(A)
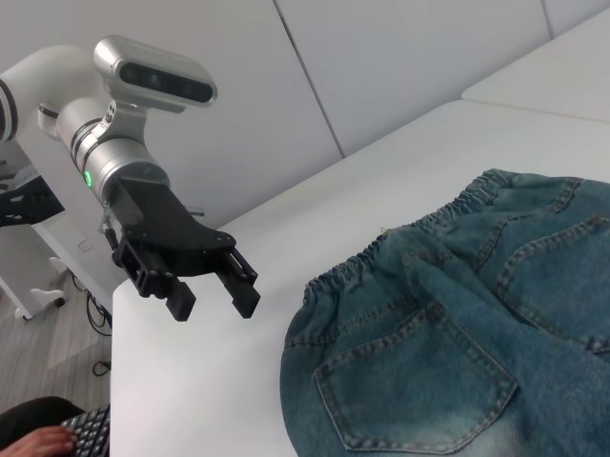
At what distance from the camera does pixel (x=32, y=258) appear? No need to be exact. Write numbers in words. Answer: two thousand seven hundred seventy-five millimetres
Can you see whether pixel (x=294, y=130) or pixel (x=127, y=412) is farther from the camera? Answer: pixel (x=294, y=130)
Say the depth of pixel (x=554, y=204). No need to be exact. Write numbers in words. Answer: five hundred thirteen millimetres
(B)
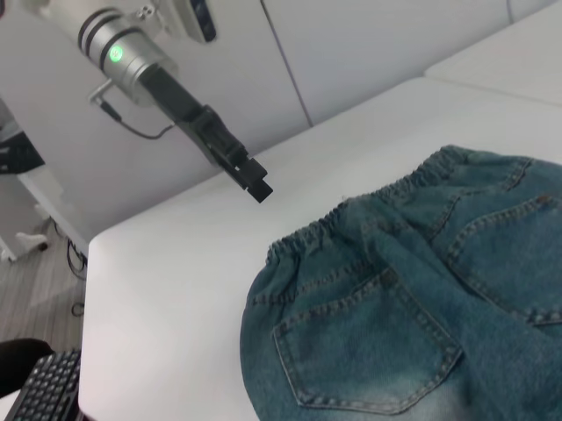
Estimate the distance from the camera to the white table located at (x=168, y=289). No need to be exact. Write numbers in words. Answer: six hundred six millimetres
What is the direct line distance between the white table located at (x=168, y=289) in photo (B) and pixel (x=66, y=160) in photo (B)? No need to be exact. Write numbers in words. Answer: three hundred twenty-three millimetres
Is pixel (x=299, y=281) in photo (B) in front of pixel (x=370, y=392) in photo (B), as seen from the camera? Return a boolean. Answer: false
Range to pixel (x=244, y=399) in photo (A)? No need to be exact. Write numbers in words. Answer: four hundred eighty-eight millimetres
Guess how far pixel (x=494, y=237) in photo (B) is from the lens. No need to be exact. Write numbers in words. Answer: four hundred forty-four millimetres
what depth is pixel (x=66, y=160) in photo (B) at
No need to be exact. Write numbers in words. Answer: eight hundred three millimetres
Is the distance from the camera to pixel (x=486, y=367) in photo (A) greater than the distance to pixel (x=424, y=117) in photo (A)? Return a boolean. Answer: false
